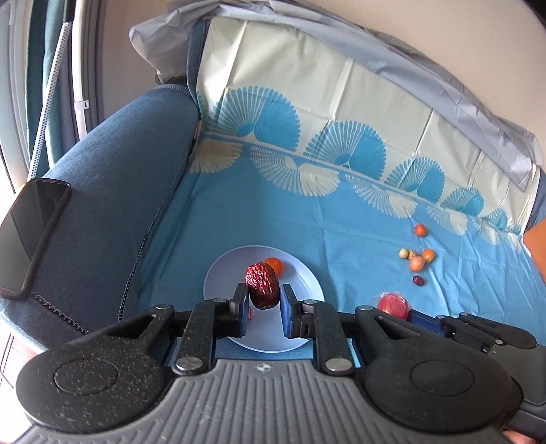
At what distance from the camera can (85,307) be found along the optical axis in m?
0.207

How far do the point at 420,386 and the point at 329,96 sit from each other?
0.706m

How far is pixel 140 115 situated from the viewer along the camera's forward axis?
42.8 centimetres

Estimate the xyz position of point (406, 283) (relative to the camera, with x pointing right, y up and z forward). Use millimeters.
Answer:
(316, -125, 500)

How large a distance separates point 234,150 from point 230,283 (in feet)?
1.327

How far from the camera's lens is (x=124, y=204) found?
0.314 metres

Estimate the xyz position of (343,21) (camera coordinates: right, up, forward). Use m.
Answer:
(0.217, 0.581, 0.512)

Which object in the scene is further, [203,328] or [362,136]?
[362,136]

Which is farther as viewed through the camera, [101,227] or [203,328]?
[101,227]

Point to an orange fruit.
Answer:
(275, 265)

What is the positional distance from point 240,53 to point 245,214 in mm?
422

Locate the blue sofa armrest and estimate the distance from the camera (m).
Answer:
(113,191), 0.297 m

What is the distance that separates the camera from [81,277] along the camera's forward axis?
0.215m

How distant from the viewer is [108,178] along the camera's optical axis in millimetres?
297

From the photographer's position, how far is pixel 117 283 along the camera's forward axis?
0.910ft

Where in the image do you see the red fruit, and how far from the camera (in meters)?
(392, 304), 0.186 meters

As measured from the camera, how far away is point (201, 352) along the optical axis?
0.215 feet

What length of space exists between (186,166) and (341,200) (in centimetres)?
41.0

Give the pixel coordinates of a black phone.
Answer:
(29,236)

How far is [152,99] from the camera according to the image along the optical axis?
501mm

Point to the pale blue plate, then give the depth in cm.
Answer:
[307,283], 42.9 cm

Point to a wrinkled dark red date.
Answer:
(262, 285)

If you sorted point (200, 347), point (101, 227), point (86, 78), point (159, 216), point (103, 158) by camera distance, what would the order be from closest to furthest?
point (200, 347) → point (101, 227) → point (103, 158) → point (159, 216) → point (86, 78)
